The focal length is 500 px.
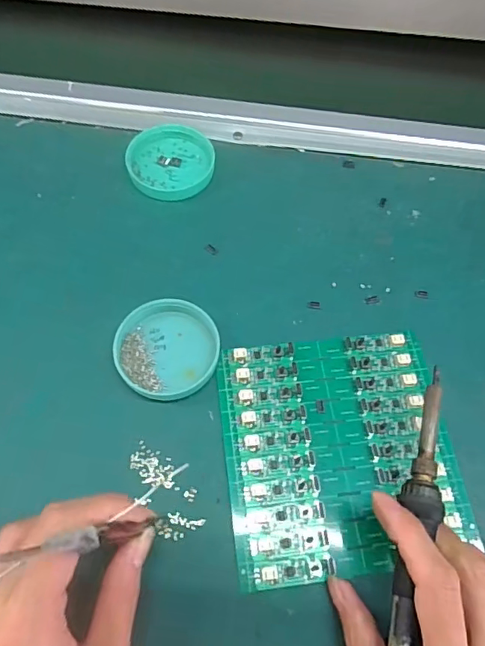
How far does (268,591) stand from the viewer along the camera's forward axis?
10.35 inches

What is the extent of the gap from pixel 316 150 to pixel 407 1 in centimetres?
20.3

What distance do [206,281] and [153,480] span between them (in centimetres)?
13.9

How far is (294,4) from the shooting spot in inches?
19.06

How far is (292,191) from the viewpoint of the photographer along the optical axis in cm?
38.5

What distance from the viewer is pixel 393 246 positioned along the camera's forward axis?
1.208ft

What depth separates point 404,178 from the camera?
39.9 centimetres

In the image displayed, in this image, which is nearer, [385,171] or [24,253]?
[24,253]

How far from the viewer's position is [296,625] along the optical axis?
25.8 cm

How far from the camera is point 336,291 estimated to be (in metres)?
0.35

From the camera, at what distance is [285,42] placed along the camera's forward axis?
20.67 inches

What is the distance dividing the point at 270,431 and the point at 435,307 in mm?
148

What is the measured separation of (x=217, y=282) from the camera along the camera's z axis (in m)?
0.35

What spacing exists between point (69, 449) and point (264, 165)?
0.833ft

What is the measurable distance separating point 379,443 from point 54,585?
191 mm

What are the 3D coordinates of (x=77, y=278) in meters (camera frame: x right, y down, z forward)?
(-0.115, -0.031, 0.346)

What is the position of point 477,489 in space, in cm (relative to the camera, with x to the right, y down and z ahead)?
(13.7, 9.7, 29.2)

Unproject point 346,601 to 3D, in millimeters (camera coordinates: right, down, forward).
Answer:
(52, 140, 251)

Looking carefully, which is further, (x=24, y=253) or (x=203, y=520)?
(x=24, y=253)

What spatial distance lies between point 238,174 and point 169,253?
8.8 cm

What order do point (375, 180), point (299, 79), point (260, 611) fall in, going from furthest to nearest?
point (299, 79) > point (375, 180) > point (260, 611)

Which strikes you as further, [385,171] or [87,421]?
[385,171]

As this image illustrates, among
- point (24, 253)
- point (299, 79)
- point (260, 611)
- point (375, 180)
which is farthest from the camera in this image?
point (299, 79)
